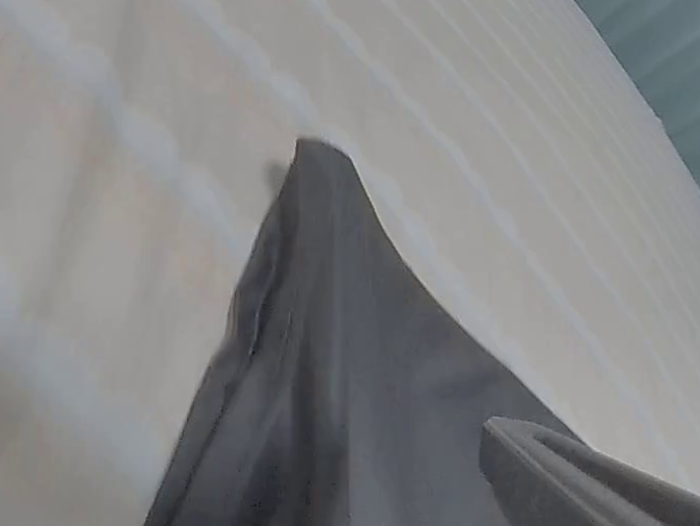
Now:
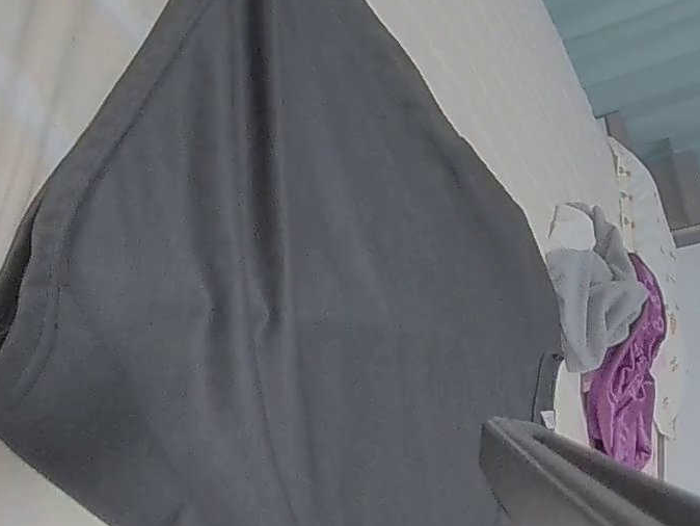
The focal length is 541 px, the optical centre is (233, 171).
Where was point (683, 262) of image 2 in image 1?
out of view
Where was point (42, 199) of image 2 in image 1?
out of view
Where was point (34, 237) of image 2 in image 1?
out of view
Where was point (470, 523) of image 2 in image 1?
out of view
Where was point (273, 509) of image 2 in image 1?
out of view
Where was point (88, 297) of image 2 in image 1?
out of view
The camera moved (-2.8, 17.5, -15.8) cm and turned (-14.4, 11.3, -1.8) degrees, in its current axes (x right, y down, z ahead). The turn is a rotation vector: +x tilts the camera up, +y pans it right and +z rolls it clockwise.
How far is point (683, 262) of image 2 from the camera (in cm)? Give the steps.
Match in image 1: out of view, so can't triangulate
Depth by eye ≈ 151.4 cm
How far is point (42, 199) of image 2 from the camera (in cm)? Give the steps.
Match in image 1: out of view, so can't triangulate
Depth by eye ≈ 19.7 cm
